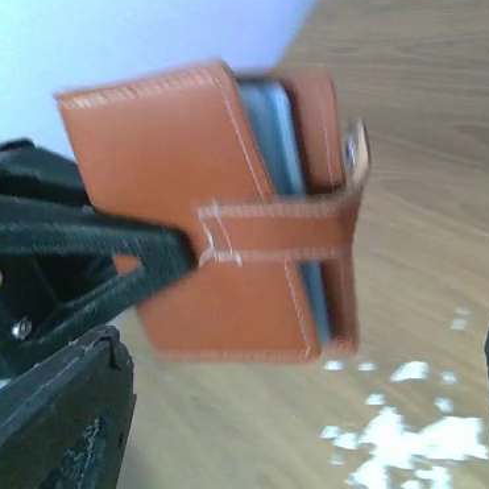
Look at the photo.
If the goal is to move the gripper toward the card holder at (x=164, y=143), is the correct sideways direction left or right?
left
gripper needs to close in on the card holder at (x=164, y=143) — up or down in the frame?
up
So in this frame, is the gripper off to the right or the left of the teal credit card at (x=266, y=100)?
right
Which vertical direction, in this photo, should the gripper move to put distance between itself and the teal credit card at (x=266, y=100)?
down
